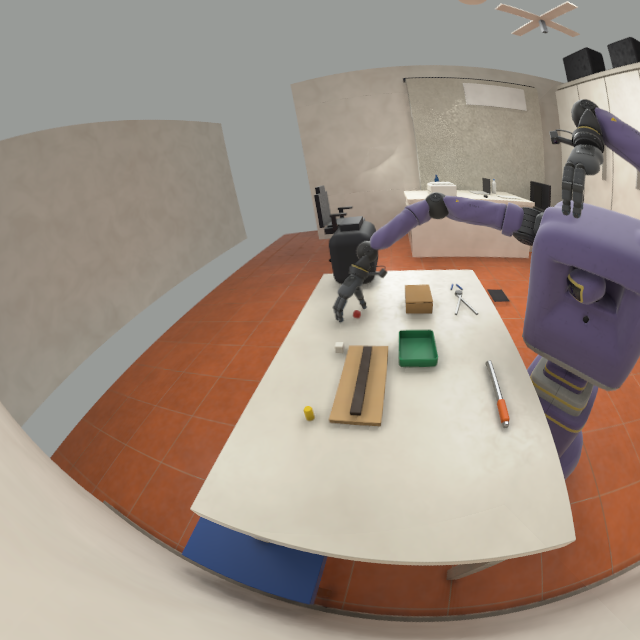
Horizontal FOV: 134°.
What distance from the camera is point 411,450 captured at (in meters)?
0.457

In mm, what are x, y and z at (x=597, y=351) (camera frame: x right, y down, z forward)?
(757, 86, 466)

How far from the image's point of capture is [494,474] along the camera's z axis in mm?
363

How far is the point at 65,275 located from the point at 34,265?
46.6 cm

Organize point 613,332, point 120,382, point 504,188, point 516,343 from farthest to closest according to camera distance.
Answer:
1. point 504,188
2. point 120,382
3. point 516,343
4. point 613,332

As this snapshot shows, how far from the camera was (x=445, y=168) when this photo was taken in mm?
3510

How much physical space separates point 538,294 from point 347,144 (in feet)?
14.311

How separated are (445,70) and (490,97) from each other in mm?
845

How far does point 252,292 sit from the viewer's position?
3.269 m

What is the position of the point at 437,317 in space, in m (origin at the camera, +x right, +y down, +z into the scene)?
(0.376, -0.008, 0.819)

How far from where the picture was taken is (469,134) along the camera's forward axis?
121.53 inches

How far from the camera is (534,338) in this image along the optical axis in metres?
0.673

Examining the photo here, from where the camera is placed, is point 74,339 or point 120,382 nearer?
point 120,382

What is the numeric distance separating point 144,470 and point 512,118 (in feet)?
19.485

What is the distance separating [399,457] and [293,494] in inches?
8.10

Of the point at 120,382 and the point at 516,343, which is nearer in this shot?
the point at 516,343

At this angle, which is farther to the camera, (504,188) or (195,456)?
(504,188)

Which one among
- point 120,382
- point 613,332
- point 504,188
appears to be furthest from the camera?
point 504,188

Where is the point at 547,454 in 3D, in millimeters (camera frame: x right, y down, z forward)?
(438, 259, 351)

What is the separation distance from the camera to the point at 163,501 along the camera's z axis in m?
1.071

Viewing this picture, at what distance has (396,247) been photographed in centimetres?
388.0

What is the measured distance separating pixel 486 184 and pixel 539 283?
3602mm

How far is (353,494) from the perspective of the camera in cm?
40.3
